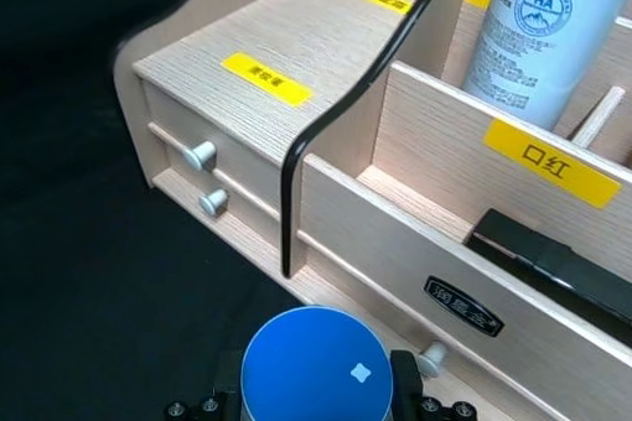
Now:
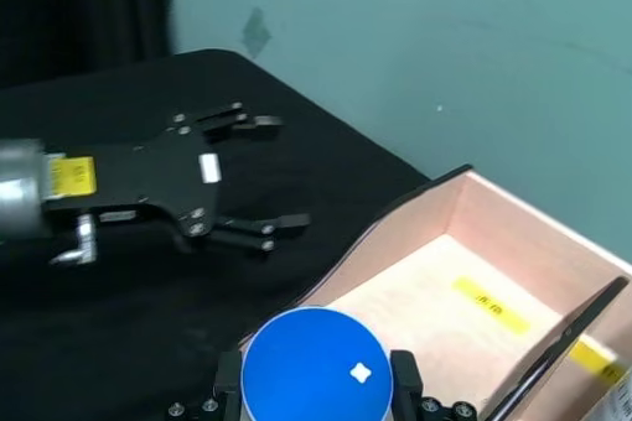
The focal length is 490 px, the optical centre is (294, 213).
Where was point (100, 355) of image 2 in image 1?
[3, 145]
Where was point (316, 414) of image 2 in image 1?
moved
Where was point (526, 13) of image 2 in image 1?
out of view
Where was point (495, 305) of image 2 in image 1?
[397, 1]
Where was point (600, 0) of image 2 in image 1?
out of view
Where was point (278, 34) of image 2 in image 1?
out of view
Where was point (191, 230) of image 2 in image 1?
out of view
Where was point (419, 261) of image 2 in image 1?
out of view
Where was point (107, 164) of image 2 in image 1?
out of view
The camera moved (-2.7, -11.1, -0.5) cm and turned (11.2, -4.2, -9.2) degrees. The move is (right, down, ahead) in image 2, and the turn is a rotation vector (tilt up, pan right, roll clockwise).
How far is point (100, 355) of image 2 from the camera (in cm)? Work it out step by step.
In image 1: (3, 145)
Lens distortion: small
Without the rotation = (3, 145) rotated by (-11.2, 4.2, 9.2) degrees = (60, 201)
Parallax in y = 201 - 355 = -154 px
Pixels from centre = 201 - 213 = -12 px
Depth = (focal length * move down - pixels from centre * move ahead) / parallax = (490 * (-11.1) - (-12) * (-0.5)) / (-154) = (-5439 - 6) / (-154) = -5445 / (-154) = 35.4 cm
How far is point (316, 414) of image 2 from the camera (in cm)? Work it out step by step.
In image 1: it moved, so can't triangulate
Depth by eye ~ 14.7 cm
